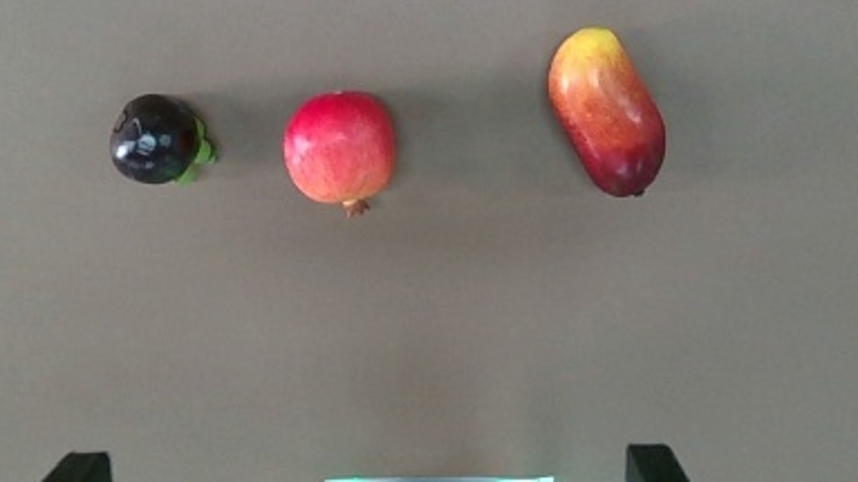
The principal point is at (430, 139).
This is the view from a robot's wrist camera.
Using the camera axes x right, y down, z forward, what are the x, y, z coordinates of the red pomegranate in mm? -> (-59, 5, 577)
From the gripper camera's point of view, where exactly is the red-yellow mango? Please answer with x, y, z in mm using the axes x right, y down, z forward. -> (114, -20, 566)
